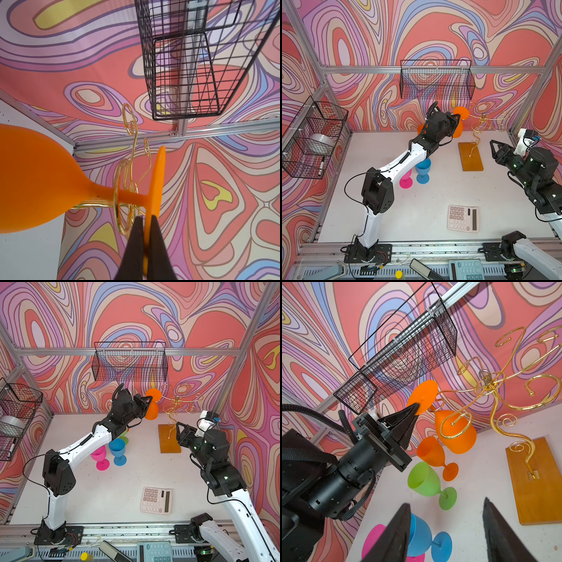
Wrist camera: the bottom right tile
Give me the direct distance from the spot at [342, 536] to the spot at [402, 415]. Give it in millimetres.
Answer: Around 794 mm.
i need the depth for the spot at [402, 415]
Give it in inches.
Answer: Around 11.7 in.
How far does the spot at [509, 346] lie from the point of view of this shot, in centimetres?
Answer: Around 45.8 cm.
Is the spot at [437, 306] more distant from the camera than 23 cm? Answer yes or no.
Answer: Yes.
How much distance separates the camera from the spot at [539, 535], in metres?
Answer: Around 0.324 m.
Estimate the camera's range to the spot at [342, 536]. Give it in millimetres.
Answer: Around 801 mm.
